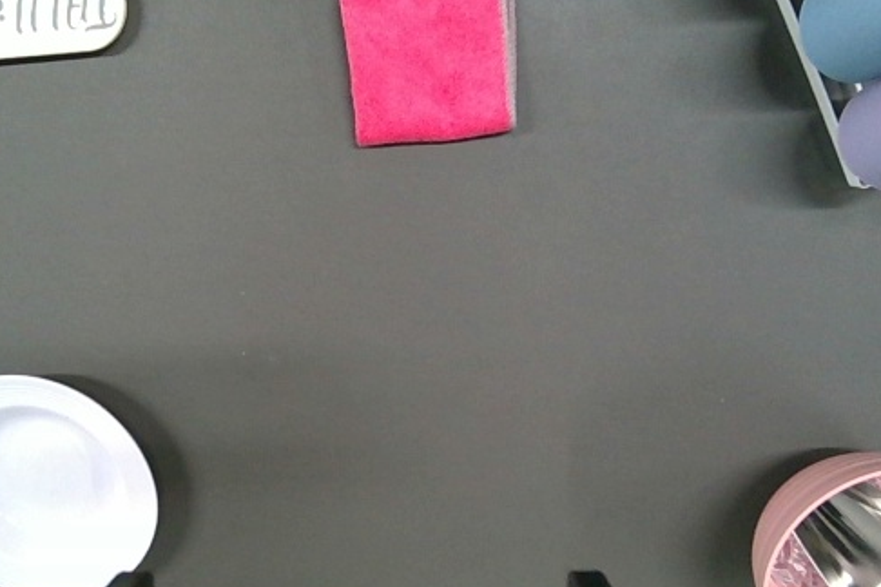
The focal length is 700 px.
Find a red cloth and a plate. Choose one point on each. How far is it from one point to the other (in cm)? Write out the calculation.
Red cloth: at (428, 28), depth ≈ 50.8 cm
Plate: at (33, 482), depth ≈ 63.4 cm
Difference in the image plane ≈ 50.1 cm
Depth difference = 63.4 - 50.8 = 12.6 cm
Total distance = sqrt(difference in the image plane^2 + depth difference^2) = sqrt(50.1^2 + 12.6^2) = 51.7 cm
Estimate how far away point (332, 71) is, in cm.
53.0
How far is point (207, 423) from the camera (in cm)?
62.1
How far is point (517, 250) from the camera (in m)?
0.560
